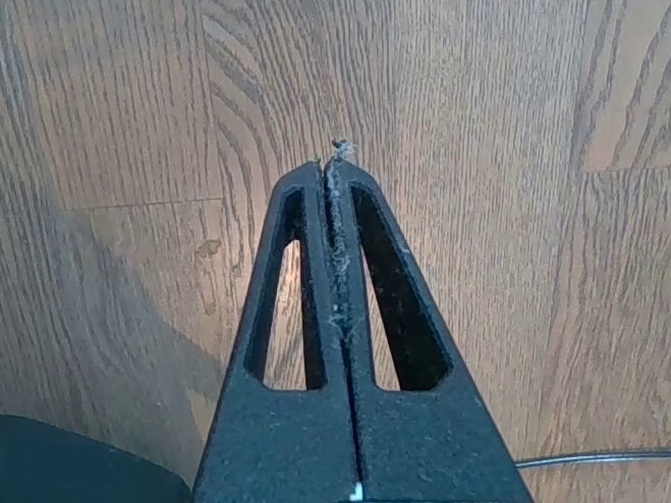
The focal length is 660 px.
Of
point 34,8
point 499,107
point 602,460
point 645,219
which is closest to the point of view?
point 34,8

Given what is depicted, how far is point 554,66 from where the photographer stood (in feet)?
1.465

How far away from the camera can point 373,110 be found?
45.1 cm

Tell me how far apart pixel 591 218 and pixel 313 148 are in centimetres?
21.1

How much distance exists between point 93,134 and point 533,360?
386 mm

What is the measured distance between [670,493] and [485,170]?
1.225 ft

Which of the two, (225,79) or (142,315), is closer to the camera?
(225,79)

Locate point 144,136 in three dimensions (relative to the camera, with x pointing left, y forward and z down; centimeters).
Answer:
(13.6, 44.9, -8.1)

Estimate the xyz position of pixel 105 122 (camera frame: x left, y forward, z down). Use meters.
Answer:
(0.162, 0.442, -0.090)

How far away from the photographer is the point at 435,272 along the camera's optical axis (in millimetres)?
512

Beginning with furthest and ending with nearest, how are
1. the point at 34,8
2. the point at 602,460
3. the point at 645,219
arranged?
the point at 602,460, the point at 645,219, the point at 34,8

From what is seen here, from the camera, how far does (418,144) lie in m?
0.464

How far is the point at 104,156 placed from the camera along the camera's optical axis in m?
0.453

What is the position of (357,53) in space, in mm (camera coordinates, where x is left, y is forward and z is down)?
(-14, 432, -131)

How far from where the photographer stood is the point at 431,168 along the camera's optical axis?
47.3 centimetres

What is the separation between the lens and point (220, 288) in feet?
1.671

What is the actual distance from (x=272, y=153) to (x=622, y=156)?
24.7 cm

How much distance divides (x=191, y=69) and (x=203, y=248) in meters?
0.136

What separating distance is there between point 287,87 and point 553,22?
7.00 inches

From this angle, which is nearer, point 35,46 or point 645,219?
point 35,46

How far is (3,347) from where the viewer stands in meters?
0.520

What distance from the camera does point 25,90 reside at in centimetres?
42.6

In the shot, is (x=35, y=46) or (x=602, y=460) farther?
(x=602, y=460)
